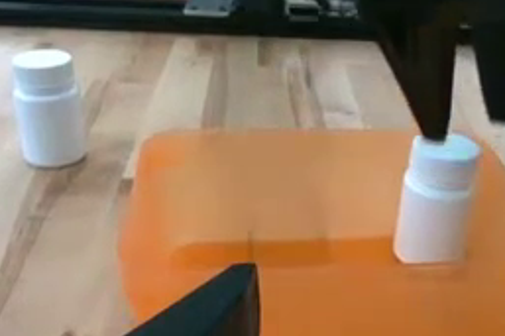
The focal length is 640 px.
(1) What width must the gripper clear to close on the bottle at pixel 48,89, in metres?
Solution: That'd be about 0.04m.
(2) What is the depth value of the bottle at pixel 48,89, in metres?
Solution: It's about 0.41m away.
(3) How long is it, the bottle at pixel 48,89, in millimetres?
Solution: Around 78mm long.
